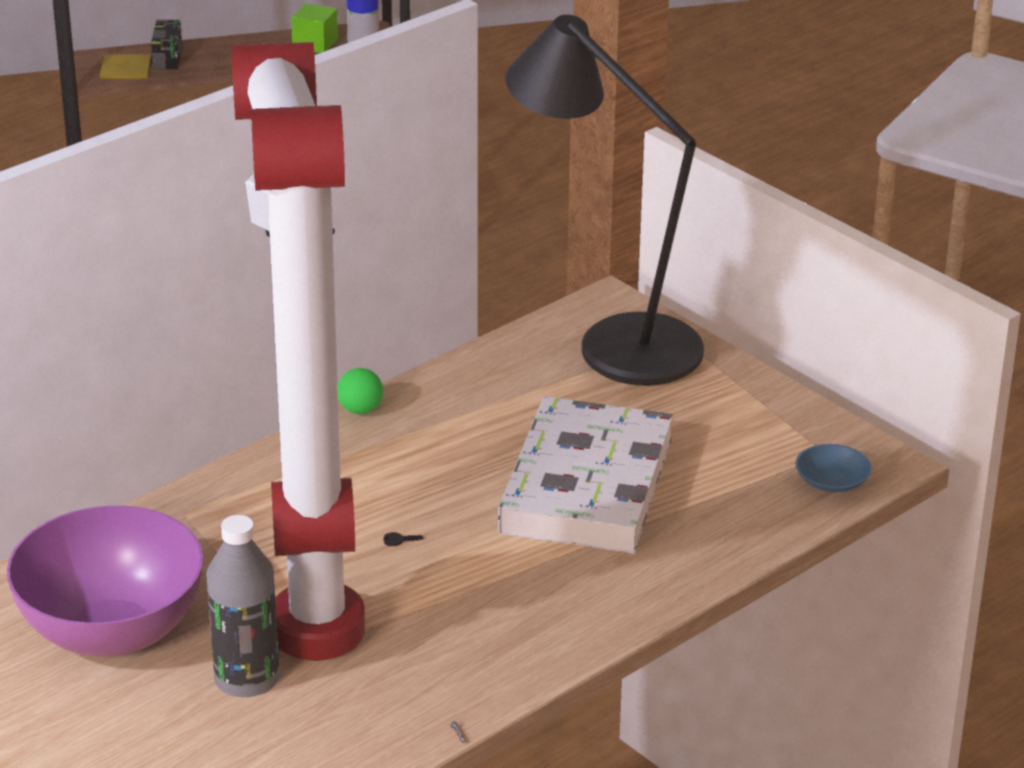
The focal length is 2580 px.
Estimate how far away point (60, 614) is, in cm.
265.8
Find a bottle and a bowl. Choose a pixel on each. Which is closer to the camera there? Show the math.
Bottle: at (242, 613), depth ~ 250.6 cm
Bowl: at (833, 467), depth ~ 289.4 cm
Compare the depths: 250.6 < 289.4
Closer to the camera: bottle
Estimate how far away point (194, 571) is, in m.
2.645
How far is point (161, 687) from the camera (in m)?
2.576
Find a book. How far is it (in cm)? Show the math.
Pixel: (586, 474)
Edges: (516, 463), (656, 484)
Size in the image = sqrt((656 - 516)**2 + (484 - 463)**2) = 142 px
Physical size ~ 15.6 cm
Distance = focal length * physical size / size in the image = 2580 * 15.6 / 142 = 283.4 cm
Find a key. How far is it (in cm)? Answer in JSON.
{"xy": [399, 538], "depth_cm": 277.7}
